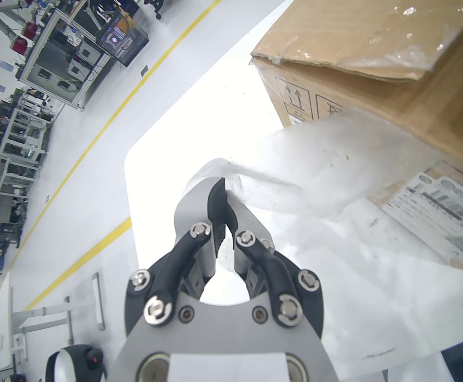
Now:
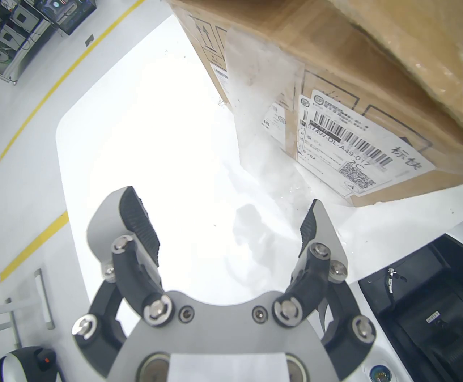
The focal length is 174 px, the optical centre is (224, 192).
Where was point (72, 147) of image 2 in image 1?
[139, 177]
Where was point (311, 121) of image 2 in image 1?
[425, 193]
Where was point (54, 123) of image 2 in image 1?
[116, 144]
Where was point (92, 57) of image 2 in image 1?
[147, 86]
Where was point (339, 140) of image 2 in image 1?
[459, 219]
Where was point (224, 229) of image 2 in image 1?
hidden
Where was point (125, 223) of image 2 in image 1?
moved
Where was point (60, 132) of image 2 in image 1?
[128, 163]
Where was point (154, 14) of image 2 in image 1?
[200, 42]
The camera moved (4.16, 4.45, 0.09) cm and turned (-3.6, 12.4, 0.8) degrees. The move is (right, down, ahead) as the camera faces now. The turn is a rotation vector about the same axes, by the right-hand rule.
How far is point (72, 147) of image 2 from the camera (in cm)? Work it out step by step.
Same point in image 1: (139, 177)
Lens distortion: too large to triangulate
Estimated depth: about 39.5 cm
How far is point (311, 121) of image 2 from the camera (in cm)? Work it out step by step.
Same point in image 1: (425, 193)
Lens distortion: too large to triangulate
Estimated depth: about 13.0 cm
